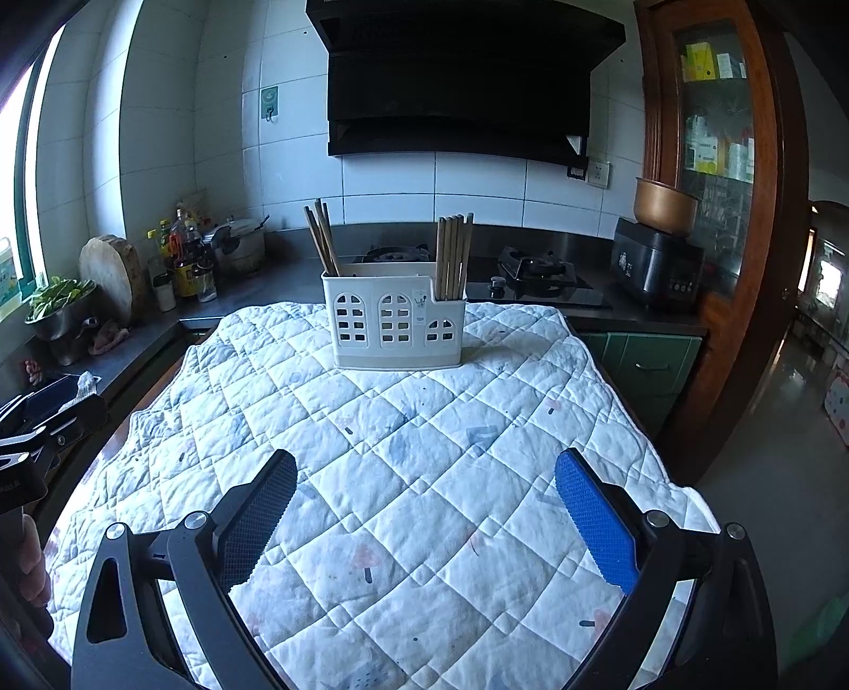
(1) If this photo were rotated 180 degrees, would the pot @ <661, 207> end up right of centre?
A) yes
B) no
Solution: B)
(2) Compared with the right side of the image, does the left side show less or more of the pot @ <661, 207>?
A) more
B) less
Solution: B)
